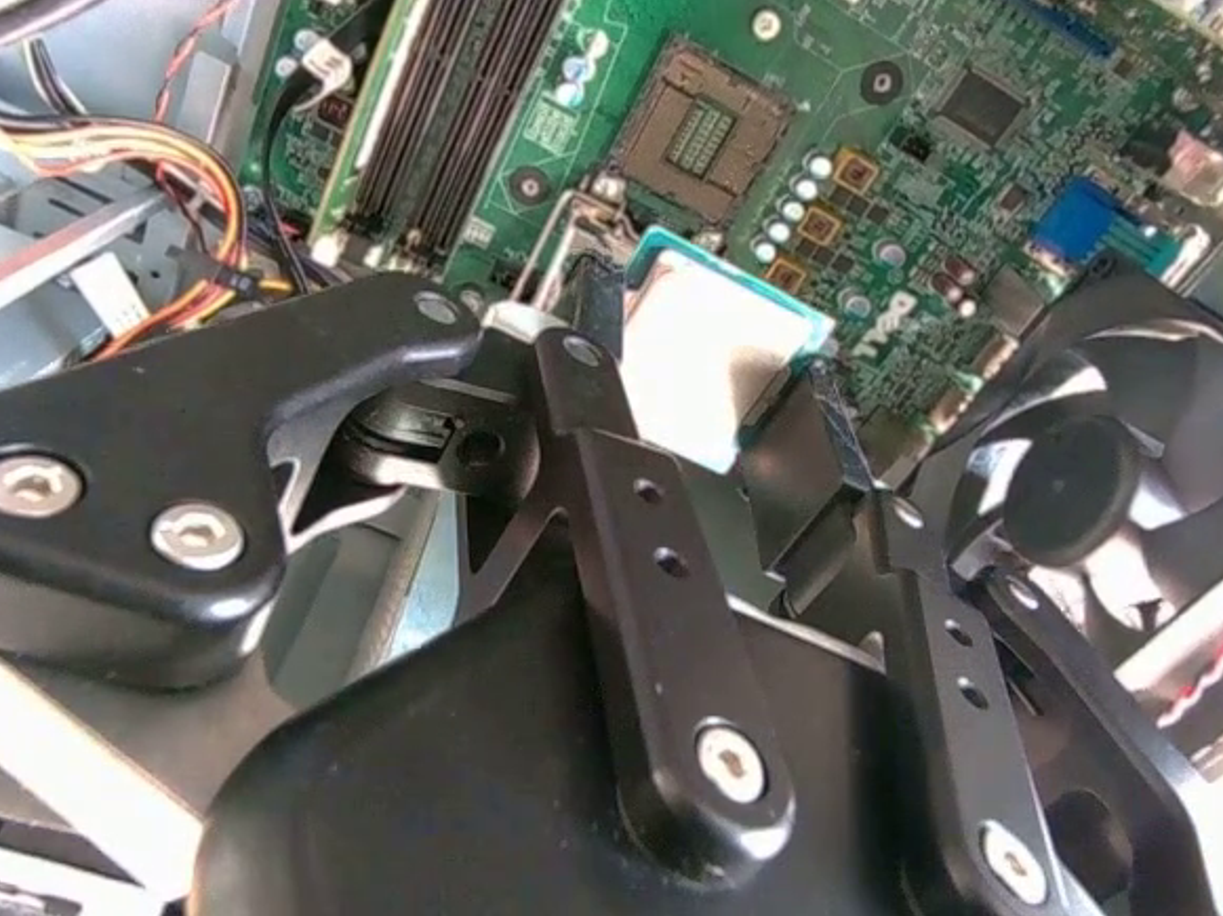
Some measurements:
Compare the depth of the black fan at (x=1104, y=479) and the socket at (x=702, y=125). Which is farther?
the socket
What's the length of the vector from the cpu at (x=708, y=340) to the socket at (x=702, y=125)?
11.8 cm
Could you work out the distance between the green motherboard at (x=977, y=34) and the black fan at (x=1104, y=479)?
13.0 cm
Please work out how wide the socket at (x=702, y=125) is.
4.1 cm
Please compare the cpu at (x=708, y=340) and the green motherboard at (x=977, y=34) and say which is nearer to the camera.
the cpu
